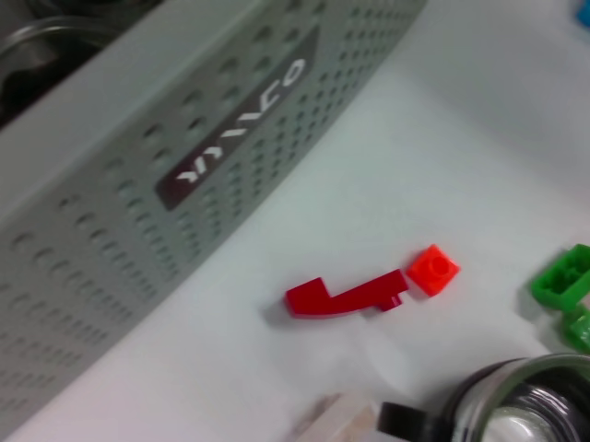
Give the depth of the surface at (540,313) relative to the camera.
241 mm
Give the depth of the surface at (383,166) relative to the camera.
255 mm
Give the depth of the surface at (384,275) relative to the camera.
225 mm
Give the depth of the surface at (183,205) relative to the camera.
149 mm
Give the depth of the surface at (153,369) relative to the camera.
220 mm
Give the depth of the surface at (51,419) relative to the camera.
212 mm
